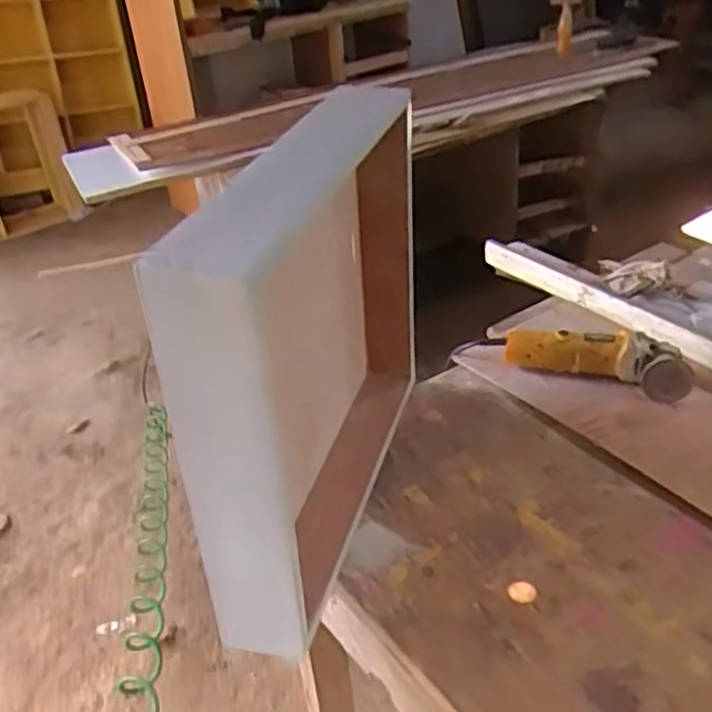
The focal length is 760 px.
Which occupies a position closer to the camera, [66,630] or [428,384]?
[428,384]

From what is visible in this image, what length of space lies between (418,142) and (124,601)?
1.660 metres

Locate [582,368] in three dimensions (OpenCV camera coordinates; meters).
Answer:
(0.352, 0.019, 1.178)

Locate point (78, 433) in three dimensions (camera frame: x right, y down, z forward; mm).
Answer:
(-899, 252, 2456)

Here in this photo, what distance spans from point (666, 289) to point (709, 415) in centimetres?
31.8

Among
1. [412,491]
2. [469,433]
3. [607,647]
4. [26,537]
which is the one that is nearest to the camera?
[607,647]

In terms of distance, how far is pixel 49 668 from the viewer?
172.2 cm

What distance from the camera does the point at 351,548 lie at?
935 millimetres

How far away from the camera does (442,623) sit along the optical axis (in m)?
0.842

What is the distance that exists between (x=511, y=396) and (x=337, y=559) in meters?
0.416

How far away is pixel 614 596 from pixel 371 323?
0.552m

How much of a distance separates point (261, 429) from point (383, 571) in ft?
1.115

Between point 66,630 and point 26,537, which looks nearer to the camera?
point 66,630

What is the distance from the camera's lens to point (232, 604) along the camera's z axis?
2.472 feet

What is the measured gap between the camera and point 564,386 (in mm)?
1185

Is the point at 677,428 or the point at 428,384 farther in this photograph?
the point at 428,384

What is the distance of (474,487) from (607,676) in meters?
0.296

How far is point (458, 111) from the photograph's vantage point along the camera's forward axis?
100.01 inches

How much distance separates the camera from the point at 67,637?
1.760m

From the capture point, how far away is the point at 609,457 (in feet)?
3.405

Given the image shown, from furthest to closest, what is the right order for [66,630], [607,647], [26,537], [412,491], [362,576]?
[26,537]
[66,630]
[412,491]
[362,576]
[607,647]

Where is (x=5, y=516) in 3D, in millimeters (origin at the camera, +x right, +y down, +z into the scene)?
(-962, 441, 2077)

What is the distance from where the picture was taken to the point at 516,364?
1.215m
